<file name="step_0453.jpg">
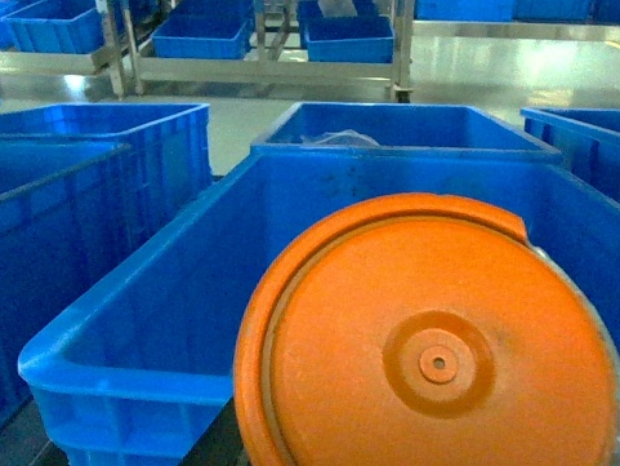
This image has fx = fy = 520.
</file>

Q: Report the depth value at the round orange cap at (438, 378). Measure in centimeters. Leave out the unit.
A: 6.2
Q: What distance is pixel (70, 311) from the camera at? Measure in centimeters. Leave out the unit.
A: 22.4
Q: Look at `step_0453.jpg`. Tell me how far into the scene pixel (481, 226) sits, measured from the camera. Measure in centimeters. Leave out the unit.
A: 6.6
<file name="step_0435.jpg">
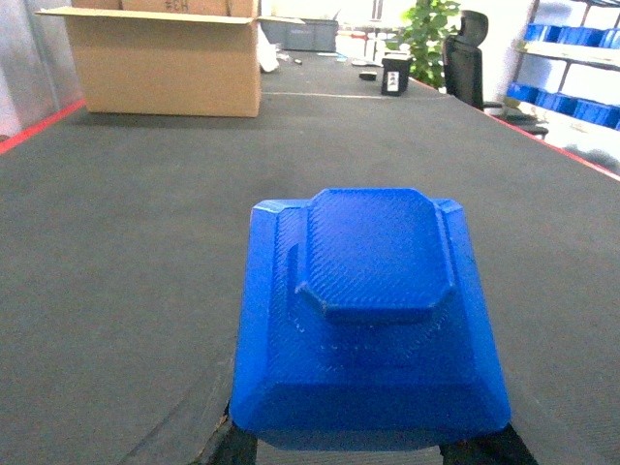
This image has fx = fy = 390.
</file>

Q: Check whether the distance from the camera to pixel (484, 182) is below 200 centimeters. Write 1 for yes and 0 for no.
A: 1
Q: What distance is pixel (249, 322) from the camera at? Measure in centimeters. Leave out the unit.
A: 6.5
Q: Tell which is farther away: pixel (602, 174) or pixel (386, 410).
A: pixel (602, 174)
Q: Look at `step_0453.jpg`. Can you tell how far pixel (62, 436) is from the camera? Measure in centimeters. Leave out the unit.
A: 18.6
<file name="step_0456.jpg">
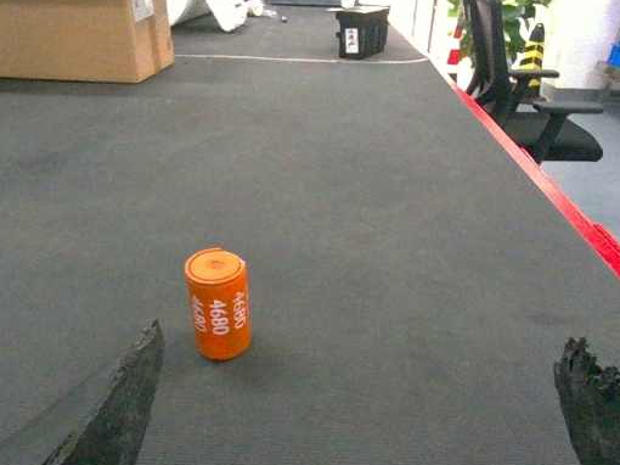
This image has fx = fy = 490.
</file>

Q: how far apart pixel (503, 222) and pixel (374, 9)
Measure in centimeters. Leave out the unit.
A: 111.8
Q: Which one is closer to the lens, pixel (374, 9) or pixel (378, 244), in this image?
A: pixel (378, 244)
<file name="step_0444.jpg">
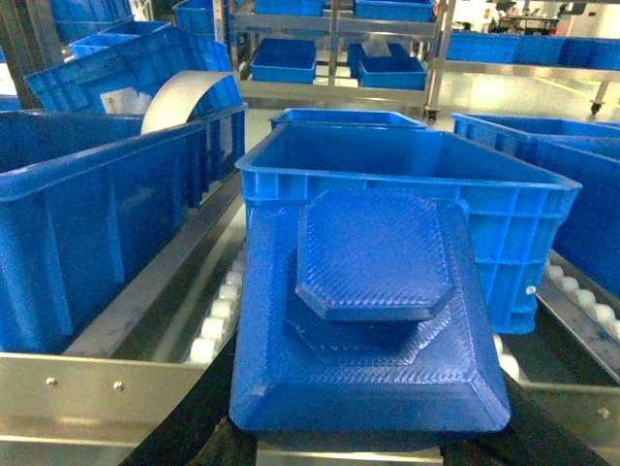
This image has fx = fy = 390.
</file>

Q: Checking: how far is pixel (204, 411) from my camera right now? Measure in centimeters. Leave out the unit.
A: 6.2
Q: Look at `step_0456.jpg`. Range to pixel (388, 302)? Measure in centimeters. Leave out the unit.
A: 47.0
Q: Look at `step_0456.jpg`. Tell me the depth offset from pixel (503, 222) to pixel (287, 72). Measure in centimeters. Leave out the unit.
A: 70.3
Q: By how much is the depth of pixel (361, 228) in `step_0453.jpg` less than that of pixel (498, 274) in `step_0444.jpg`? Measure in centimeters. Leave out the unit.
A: 31.5
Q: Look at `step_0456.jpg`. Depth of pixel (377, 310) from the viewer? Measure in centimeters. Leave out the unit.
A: 45.8
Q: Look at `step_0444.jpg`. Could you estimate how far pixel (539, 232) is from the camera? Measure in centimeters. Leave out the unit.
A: 36.5
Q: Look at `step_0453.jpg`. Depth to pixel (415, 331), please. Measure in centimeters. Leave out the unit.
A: 6.3
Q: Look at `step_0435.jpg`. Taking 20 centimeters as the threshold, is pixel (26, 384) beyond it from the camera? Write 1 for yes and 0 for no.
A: 1
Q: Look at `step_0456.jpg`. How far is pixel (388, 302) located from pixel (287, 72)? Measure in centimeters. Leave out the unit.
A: 100.3
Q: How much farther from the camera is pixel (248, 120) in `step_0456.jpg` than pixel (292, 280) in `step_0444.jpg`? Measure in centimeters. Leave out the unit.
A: 89.1
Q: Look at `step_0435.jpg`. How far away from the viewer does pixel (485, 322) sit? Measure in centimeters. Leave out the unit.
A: 6.7
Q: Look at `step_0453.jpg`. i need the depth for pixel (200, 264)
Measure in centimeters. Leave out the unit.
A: 35.0
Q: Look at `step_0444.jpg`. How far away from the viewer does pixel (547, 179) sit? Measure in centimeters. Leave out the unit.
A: 38.9
